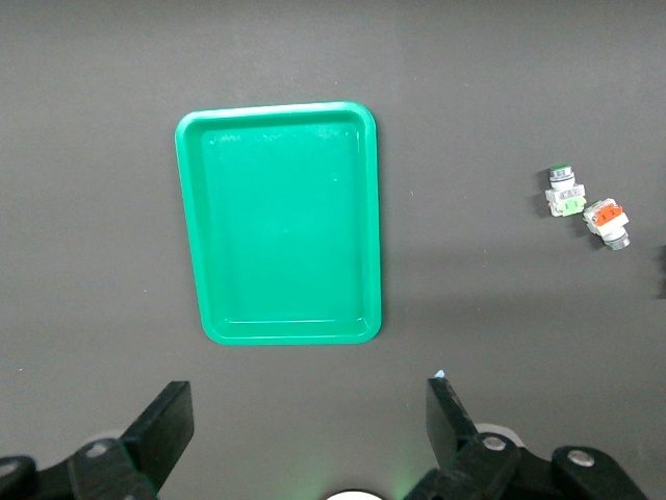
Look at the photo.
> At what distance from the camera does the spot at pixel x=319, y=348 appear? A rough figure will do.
62 cm
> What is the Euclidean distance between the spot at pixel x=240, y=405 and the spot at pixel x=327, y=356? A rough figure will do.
17 cm
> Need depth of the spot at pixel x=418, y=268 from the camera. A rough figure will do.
57 cm
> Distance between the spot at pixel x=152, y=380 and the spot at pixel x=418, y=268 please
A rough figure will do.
46 cm
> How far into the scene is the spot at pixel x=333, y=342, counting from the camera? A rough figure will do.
58 cm
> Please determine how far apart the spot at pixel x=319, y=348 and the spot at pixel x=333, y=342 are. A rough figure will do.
4 cm
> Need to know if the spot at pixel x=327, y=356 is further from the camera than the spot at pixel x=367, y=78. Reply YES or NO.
YES
